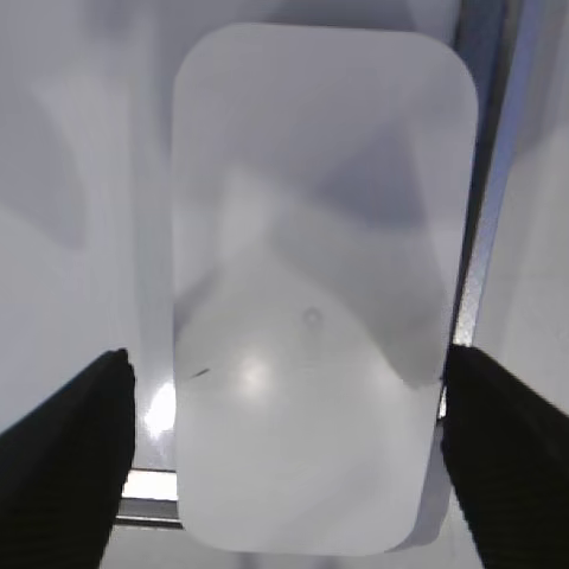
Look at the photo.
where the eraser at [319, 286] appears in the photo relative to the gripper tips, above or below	Above.
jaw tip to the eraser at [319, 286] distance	22 millimetres.
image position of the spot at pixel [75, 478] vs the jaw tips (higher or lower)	Lower.
